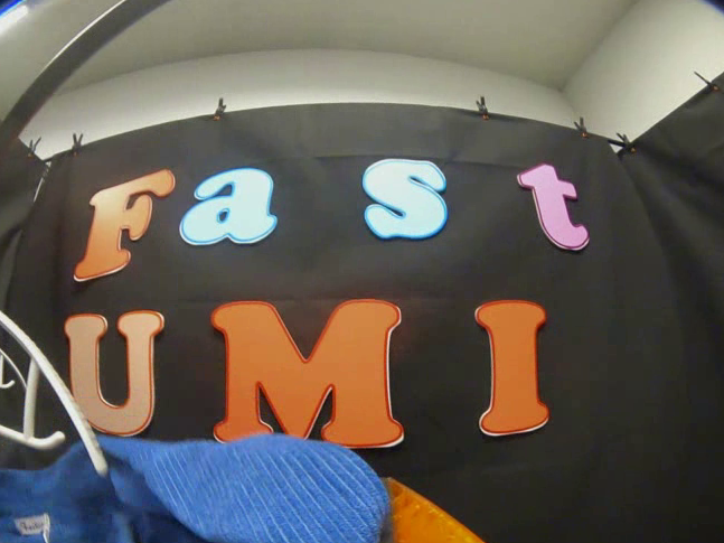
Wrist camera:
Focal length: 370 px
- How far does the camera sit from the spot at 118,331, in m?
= 0.705
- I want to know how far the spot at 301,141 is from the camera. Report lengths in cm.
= 94.8
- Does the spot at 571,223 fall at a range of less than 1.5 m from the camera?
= yes
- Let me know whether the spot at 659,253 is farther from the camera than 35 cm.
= yes
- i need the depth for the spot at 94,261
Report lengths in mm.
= 776
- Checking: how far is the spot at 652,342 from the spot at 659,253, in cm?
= 33.0
